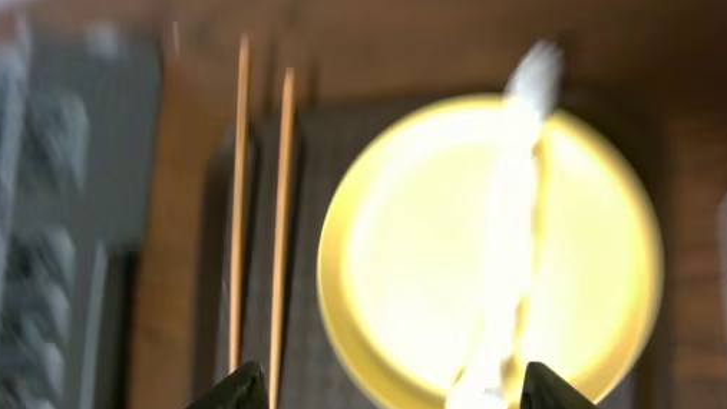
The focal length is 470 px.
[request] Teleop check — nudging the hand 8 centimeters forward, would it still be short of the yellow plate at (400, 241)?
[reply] yes
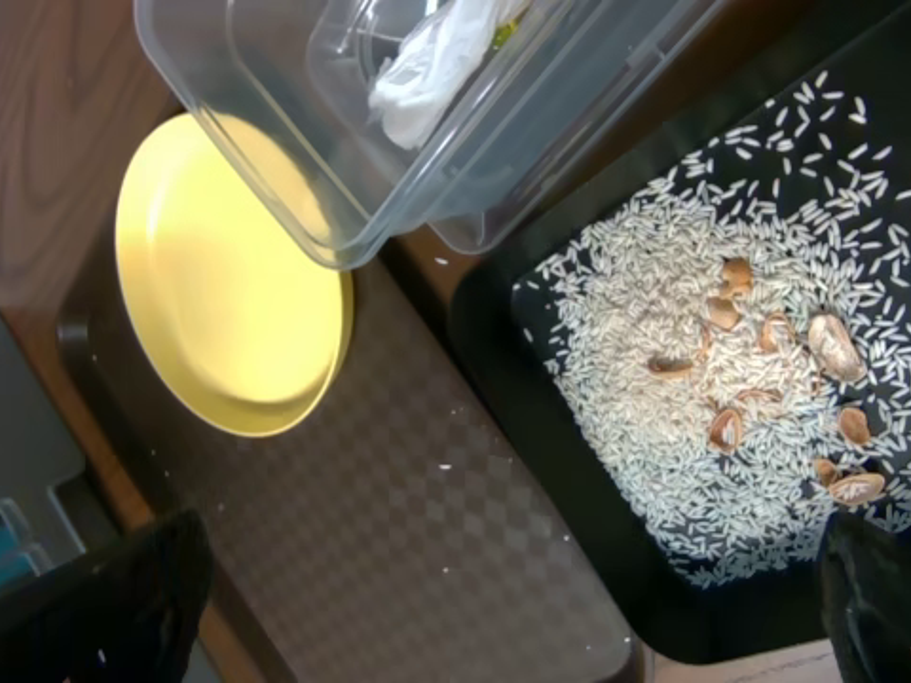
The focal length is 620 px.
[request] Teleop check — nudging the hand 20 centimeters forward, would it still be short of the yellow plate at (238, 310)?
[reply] yes
